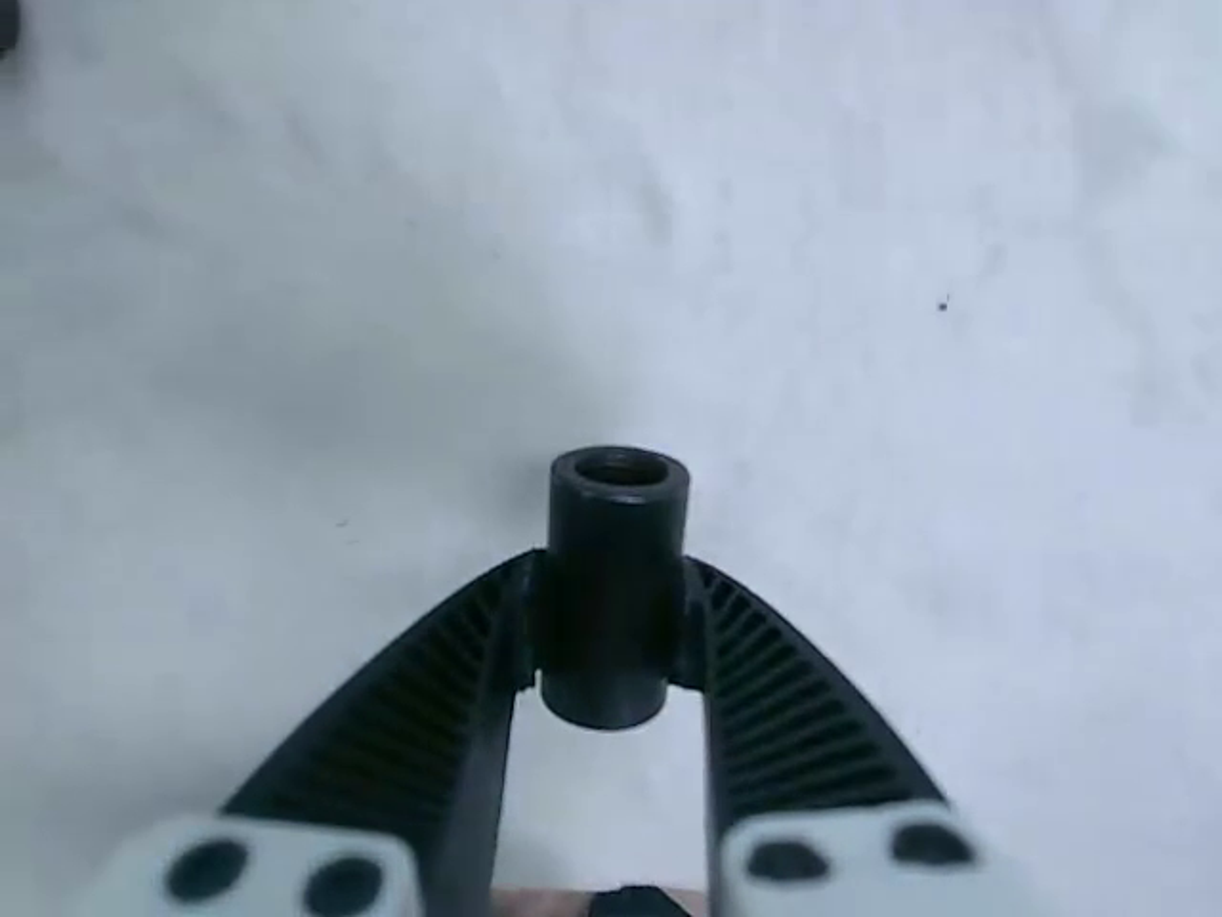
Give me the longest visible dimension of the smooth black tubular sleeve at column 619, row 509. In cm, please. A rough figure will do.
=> 4
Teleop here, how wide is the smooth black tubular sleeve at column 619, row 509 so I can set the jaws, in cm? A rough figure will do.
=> 2
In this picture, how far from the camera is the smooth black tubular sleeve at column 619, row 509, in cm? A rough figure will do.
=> 11
